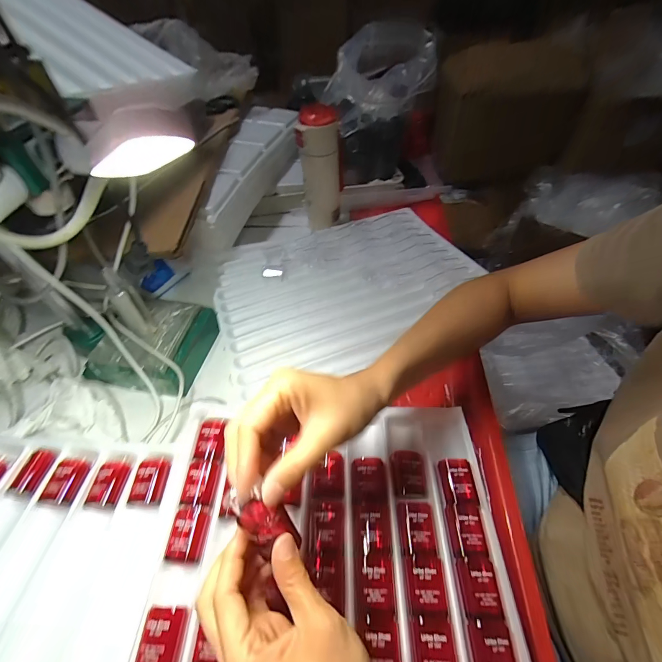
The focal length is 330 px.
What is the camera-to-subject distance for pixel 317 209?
0.64m

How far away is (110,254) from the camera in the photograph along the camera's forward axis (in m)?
0.43

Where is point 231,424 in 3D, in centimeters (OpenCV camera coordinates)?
(-6.9, 6.5, 23.2)

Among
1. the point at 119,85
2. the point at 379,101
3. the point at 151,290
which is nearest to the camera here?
the point at 119,85

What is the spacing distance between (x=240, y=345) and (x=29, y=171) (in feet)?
0.88

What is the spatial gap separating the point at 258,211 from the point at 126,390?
0.43 meters

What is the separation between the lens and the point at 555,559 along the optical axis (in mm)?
326

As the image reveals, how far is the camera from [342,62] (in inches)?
23.73

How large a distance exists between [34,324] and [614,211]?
1314mm

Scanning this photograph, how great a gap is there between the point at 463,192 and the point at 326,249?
101.1cm

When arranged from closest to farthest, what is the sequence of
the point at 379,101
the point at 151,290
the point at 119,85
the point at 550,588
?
the point at 550,588 < the point at 119,85 < the point at 151,290 < the point at 379,101

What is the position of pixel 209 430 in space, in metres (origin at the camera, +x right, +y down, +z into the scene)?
(-0.128, 0.105, 0.354)

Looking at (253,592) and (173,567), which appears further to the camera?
(173,567)

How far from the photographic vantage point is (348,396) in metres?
0.23

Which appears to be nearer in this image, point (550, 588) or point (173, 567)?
point (173, 567)

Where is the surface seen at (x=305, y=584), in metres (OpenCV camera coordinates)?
(-0.015, 0.150, 0.198)

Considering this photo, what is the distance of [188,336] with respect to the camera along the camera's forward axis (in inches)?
17.51

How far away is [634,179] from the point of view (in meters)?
0.91

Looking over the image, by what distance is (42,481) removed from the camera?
33.6 cm

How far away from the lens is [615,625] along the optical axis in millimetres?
257

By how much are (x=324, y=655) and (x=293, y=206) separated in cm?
69.0

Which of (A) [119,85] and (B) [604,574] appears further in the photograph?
(A) [119,85]

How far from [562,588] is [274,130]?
2.760 feet
